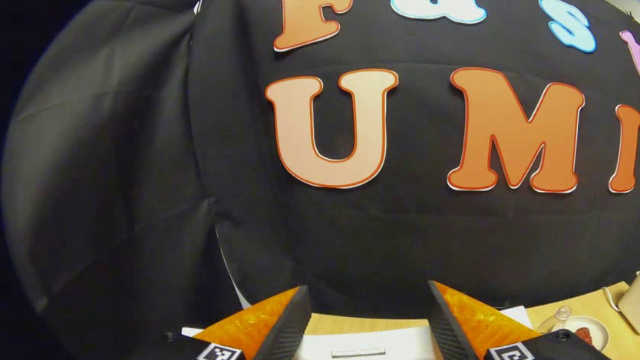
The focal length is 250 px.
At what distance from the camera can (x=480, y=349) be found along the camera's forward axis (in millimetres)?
58

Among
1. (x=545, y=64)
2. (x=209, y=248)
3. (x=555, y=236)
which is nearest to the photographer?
(x=545, y=64)

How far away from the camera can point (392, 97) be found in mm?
491

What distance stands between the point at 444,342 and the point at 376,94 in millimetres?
520

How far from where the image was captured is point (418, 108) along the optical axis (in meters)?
0.476

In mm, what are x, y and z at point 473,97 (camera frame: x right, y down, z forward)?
(319, -209, 424)

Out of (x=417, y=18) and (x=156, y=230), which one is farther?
(x=156, y=230)

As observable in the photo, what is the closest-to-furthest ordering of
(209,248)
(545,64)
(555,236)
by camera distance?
1. (545,64)
2. (555,236)
3. (209,248)

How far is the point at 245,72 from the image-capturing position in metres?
0.624

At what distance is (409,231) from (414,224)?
24 millimetres

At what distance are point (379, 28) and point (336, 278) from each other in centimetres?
77.0

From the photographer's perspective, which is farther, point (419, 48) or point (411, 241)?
point (411, 241)

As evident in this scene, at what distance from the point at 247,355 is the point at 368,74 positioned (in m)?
0.564

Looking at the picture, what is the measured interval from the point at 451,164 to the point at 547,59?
422 mm

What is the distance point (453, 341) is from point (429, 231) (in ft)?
1.647

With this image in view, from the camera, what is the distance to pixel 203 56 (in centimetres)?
62.7

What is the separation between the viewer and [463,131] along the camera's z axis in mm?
452

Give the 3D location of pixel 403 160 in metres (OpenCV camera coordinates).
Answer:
(0.182, -0.049, 0.515)

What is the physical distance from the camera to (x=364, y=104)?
513 millimetres

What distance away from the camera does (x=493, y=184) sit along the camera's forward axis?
451 millimetres

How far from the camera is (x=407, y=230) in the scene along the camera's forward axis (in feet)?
1.801

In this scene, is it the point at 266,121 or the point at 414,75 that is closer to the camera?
the point at 414,75

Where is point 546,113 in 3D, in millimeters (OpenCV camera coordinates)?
(505, -189, 362)
